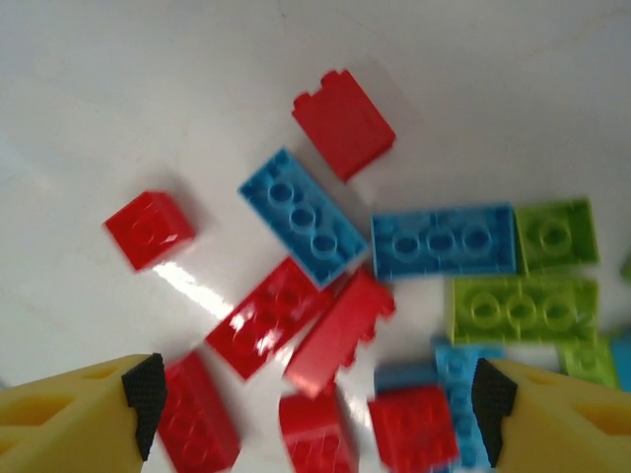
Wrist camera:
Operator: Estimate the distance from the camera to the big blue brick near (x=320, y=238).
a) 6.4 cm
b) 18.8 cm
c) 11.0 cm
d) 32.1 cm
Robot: b
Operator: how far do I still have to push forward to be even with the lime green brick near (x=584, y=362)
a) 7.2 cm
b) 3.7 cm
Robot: a
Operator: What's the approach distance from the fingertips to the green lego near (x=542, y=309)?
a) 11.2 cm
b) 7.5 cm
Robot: b
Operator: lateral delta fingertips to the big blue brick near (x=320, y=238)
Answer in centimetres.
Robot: 0.1 cm right
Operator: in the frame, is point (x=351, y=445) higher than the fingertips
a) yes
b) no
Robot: b
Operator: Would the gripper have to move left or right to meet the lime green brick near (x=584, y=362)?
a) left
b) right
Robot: b
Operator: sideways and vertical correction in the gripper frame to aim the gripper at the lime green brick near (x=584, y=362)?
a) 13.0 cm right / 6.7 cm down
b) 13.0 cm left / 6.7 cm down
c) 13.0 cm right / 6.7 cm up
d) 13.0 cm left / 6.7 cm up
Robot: a
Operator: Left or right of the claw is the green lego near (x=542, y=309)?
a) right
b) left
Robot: a
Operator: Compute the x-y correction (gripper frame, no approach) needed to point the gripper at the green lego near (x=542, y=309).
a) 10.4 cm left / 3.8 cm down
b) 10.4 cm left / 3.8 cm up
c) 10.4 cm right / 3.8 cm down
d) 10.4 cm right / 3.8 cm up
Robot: c
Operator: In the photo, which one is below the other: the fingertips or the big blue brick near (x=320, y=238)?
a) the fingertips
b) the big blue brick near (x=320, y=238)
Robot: a
